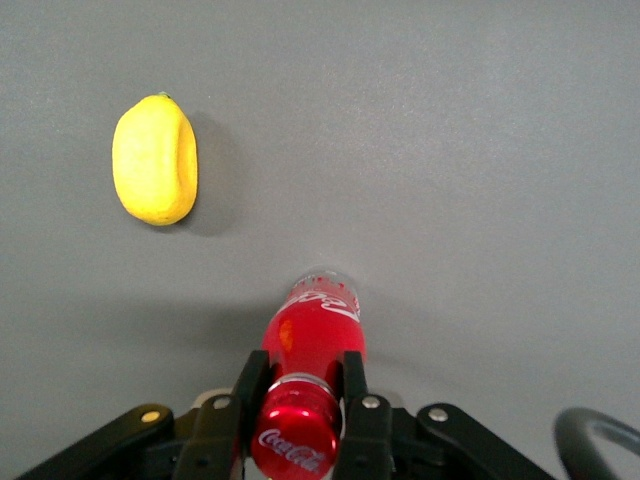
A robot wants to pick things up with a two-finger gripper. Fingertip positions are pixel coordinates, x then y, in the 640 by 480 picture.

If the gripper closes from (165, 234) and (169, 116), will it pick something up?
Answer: No

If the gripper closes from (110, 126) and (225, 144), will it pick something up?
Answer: Yes

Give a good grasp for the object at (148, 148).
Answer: [[125, 213], [206, 115]]

